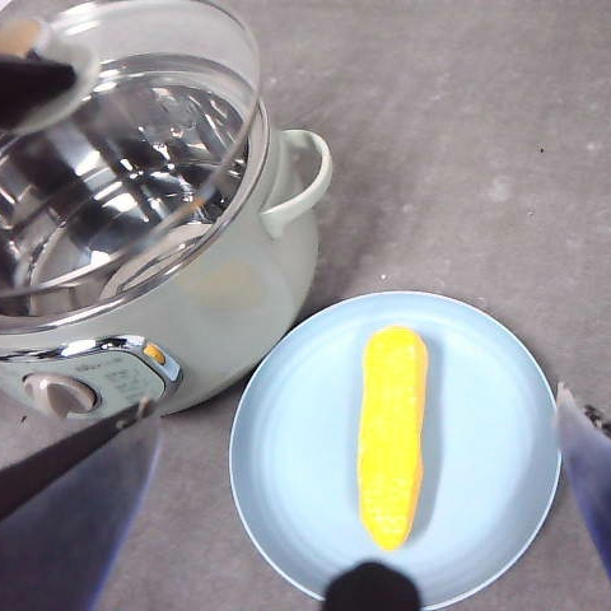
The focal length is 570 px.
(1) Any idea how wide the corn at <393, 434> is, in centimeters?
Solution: ~3.8cm
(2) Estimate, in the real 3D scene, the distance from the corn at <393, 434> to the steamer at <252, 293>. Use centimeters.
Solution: ~12.1cm
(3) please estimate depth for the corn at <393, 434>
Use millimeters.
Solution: ~332mm
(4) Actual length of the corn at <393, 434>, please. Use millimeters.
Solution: ~132mm
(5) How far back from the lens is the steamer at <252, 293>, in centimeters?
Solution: ~35.3cm
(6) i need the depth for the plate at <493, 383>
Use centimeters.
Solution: ~37.2cm
